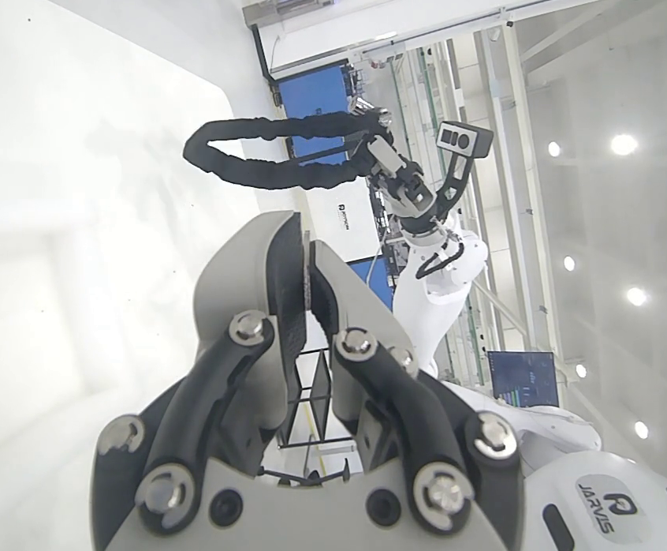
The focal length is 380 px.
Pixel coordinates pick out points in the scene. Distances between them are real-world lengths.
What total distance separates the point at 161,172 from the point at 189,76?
261 mm

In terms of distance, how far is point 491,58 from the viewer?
15.110 feet

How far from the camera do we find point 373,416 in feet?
0.29

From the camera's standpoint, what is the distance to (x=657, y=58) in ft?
11.83

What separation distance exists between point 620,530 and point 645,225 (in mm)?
5009

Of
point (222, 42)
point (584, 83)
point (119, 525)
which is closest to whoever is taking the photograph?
point (119, 525)

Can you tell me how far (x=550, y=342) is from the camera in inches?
212.28

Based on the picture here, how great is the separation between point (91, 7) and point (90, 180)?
5.946ft

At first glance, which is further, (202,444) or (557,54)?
(557,54)

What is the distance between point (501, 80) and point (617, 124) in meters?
1.42

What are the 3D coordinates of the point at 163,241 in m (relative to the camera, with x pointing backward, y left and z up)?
(-0.440, 0.205, 0.040)

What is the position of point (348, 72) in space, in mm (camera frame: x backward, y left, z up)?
(-4185, -181, 2354)

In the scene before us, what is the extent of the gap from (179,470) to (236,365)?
0.03m

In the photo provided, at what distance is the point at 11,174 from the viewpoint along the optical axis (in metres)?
0.24

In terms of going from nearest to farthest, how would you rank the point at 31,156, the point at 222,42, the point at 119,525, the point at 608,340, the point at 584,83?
the point at 119,525 < the point at 31,156 < the point at 222,42 < the point at 584,83 < the point at 608,340

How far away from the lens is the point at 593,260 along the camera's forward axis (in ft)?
16.10

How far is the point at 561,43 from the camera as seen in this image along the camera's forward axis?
4.34m

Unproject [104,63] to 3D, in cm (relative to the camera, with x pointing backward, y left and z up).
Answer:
(-36.8, 25.1, 23.1)

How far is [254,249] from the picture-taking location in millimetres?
108

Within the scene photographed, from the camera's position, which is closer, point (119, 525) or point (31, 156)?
point (119, 525)

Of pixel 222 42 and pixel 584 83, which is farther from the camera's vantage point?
pixel 584 83

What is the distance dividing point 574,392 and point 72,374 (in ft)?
21.66

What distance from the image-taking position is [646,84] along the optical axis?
12.353 ft
